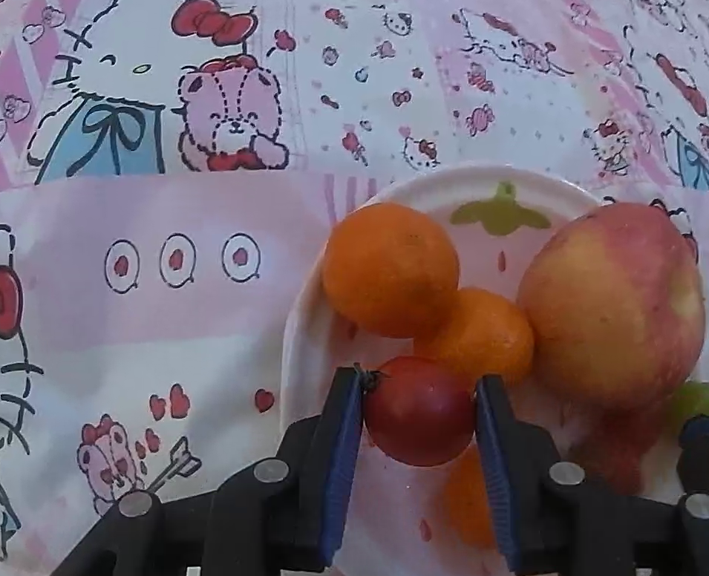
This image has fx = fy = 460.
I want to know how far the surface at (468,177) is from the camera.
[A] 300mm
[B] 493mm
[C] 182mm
C
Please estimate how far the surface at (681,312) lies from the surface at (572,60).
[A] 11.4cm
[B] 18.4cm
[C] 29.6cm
B
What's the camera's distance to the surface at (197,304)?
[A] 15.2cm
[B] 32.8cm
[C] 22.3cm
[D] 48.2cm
A
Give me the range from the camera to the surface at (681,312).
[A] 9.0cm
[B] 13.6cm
B
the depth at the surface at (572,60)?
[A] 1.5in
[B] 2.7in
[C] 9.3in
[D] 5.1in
C
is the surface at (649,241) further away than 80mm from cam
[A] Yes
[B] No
A
